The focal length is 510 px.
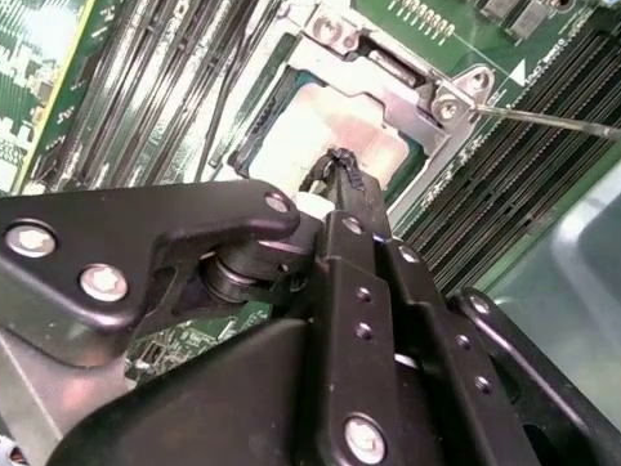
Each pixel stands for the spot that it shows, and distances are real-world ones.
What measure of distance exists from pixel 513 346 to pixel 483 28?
10.0 cm

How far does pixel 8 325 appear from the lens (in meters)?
0.070

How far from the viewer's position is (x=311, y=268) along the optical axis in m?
0.115

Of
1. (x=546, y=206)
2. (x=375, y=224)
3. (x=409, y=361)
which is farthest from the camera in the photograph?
(x=546, y=206)

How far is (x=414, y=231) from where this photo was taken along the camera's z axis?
195 mm

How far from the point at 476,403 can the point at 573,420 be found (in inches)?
1.23

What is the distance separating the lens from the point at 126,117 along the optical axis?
16.6 centimetres

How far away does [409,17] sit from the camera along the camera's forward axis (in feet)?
0.510

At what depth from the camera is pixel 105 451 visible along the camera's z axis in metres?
0.056

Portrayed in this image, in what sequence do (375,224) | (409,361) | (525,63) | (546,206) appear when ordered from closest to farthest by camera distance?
(409,361) → (375,224) → (525,63) → (546,206)

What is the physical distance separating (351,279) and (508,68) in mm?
107

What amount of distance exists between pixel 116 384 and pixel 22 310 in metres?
0.016

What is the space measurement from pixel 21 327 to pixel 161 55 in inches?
4.34

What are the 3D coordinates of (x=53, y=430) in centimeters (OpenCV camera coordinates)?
(-3.2, 2.5, 6.4)

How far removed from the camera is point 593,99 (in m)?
0.170

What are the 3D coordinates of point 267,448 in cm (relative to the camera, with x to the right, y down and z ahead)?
(-0.6, 2.8, 6.7)

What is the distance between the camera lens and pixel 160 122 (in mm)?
168

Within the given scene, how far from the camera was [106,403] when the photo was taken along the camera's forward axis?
7.0 centimetres

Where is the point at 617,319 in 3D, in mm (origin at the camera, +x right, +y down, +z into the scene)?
(97, 27, 161)

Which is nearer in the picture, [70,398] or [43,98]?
[70,398]

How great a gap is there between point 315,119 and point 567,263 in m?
0.108

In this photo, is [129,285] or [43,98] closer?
[129,285]
